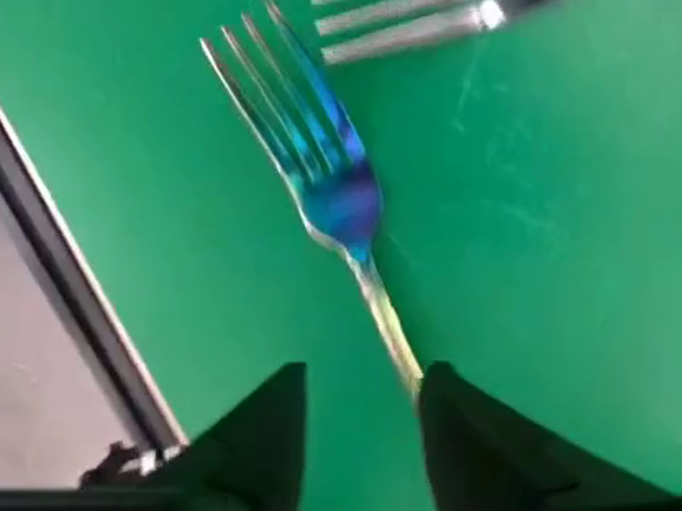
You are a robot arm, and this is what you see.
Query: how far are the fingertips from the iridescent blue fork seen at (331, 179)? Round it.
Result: 7 cm
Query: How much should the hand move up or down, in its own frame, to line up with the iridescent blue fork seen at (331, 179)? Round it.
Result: up by 3 cm
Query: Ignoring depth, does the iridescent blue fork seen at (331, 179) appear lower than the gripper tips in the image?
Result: no
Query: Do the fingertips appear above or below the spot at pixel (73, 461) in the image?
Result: above
